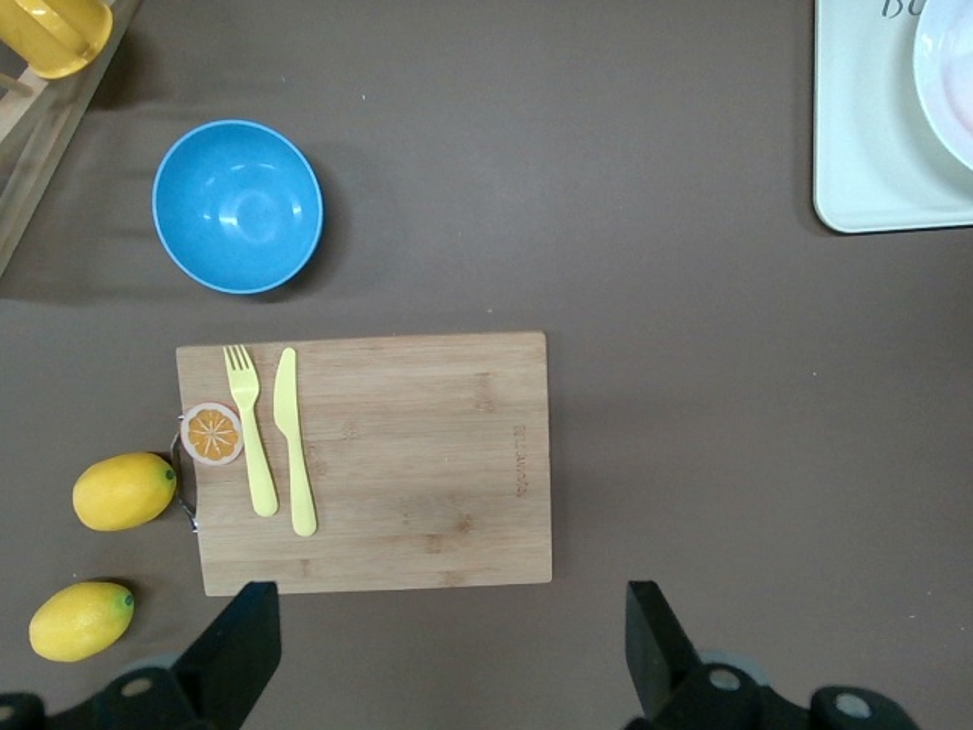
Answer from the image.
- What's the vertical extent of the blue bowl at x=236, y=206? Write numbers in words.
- Five centimetres.
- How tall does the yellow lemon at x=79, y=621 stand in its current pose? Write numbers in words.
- Six centimetres.
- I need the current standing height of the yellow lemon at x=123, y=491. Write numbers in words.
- Six centimetres.
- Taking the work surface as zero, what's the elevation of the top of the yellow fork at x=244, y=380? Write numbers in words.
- Two centimetres.
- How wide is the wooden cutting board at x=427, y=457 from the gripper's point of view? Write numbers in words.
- Thirty-two centimetres.
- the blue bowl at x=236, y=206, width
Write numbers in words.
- Thirteen centimetres.
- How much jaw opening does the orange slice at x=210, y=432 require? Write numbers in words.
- Five centimetres.
